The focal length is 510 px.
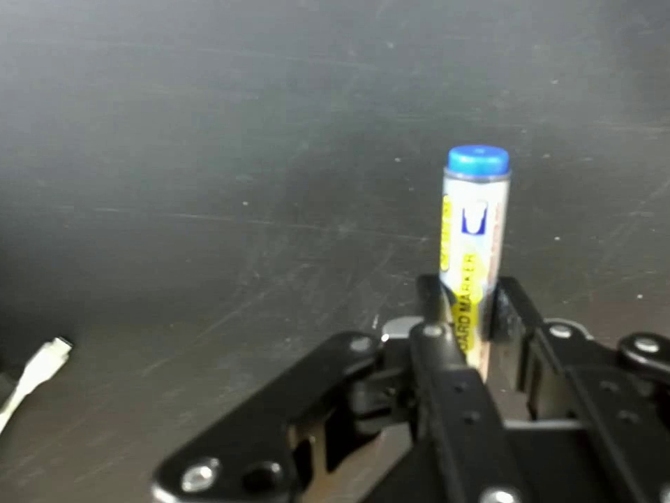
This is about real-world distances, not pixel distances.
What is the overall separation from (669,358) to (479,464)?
0.06 meters

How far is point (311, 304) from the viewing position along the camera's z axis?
24.1 centimetres

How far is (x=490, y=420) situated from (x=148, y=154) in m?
0.17

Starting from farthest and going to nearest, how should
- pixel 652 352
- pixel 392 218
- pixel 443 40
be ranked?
pixel 392 218 > pixel 443 40 > pixel 652 352

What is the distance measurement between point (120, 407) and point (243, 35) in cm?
19.6

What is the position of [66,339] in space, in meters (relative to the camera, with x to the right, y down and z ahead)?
(-0.126, 0.042, 0.253)

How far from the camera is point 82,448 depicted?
0.29m

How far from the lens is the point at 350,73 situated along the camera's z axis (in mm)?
191

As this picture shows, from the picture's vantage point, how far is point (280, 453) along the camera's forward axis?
0.292 ft

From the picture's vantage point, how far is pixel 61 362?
0.25 metres

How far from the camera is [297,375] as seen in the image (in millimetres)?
110

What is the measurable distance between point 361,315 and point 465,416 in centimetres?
15.6

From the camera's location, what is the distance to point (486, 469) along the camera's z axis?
0.07 meters

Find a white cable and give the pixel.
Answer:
[45,365]

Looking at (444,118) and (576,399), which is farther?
(444,118)

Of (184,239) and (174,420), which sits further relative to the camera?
(174,420)

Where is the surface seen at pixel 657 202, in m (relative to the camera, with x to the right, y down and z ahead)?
(0.140, -0.021, 0.212)

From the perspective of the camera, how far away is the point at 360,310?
0.24 meters
